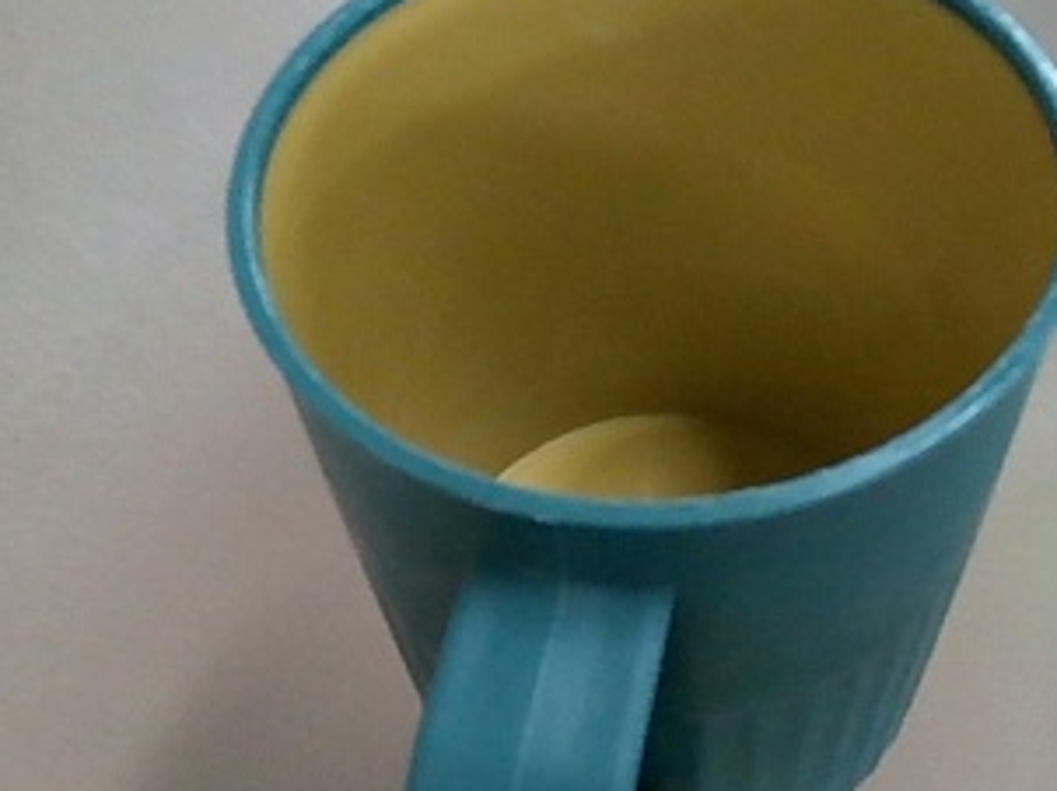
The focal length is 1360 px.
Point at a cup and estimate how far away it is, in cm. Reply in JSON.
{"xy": [656, 225], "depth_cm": 17.0}
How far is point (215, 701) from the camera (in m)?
0.279
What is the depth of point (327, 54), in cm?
13.0
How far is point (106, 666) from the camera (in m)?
0.269
